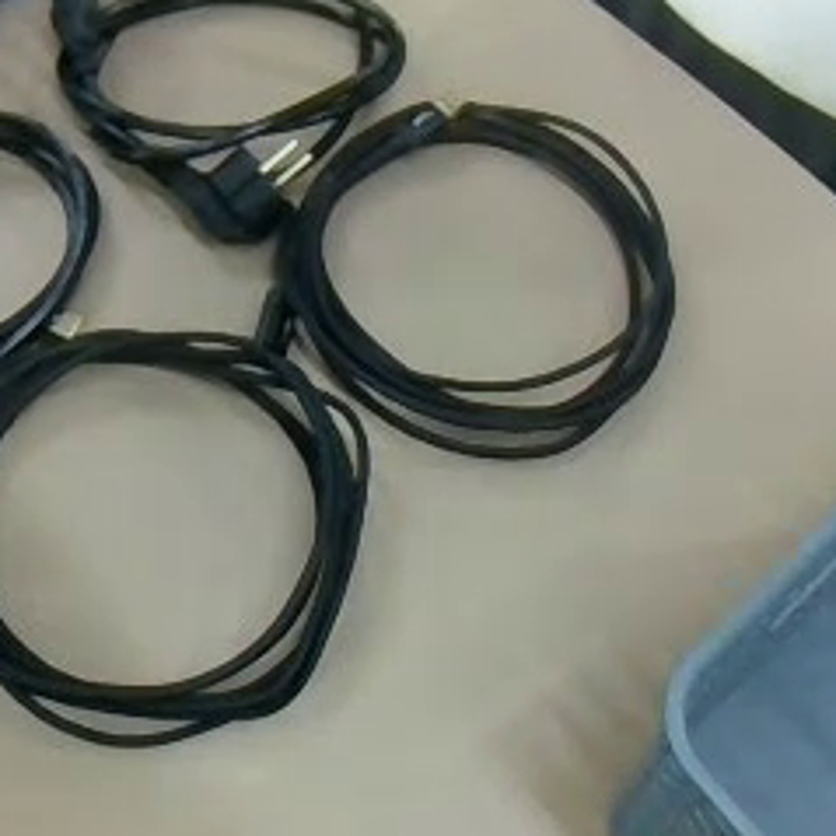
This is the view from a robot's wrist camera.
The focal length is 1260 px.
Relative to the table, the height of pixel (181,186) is 1.8 cm.
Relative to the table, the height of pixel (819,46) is 3.8 cm.
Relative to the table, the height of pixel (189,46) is 0.0 cm.
